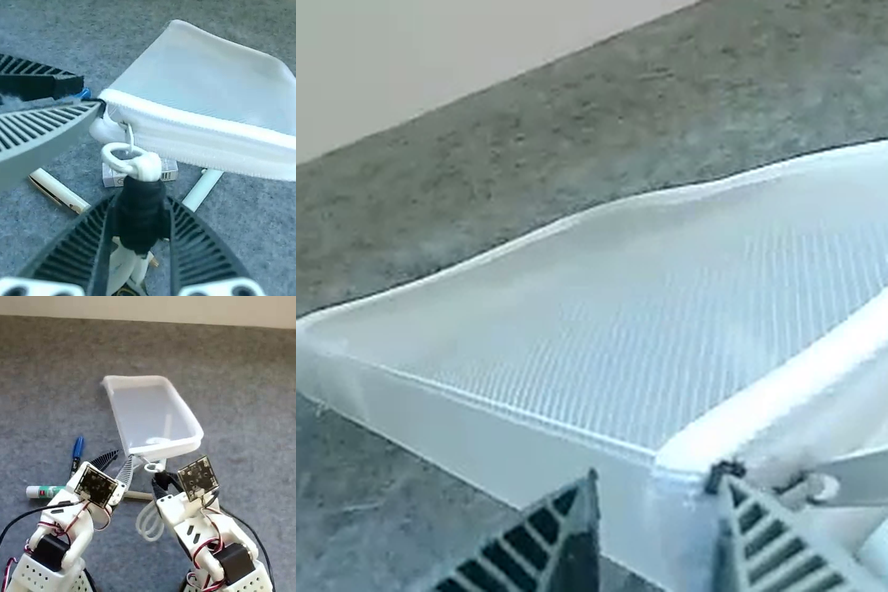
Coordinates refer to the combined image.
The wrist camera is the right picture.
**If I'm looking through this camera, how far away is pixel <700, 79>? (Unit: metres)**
Roughly 0.465 metres.

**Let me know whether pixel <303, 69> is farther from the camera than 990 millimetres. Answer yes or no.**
No.

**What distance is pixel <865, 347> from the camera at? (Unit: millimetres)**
Roughly 155 millimetres.

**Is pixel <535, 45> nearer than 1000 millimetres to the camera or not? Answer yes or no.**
Yes.

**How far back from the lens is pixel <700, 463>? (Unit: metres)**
Roughly 0.137 metres.

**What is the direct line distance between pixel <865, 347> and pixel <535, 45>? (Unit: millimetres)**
Roughly 380 millimetres.

